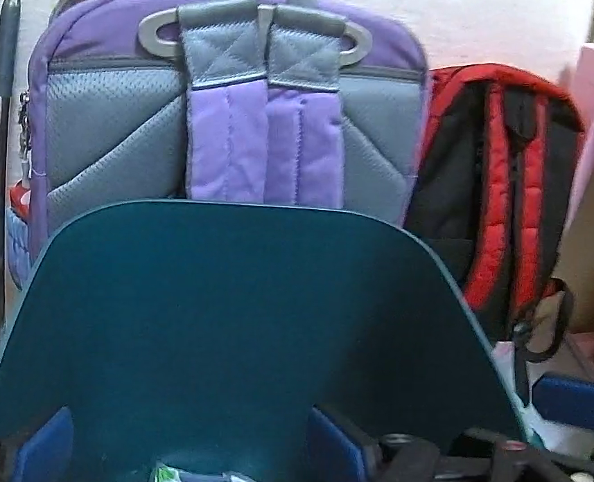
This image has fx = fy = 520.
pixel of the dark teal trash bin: column 231, row 312
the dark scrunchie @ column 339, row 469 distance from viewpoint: not found
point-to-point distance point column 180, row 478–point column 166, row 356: 12 cm
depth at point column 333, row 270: 33 cm
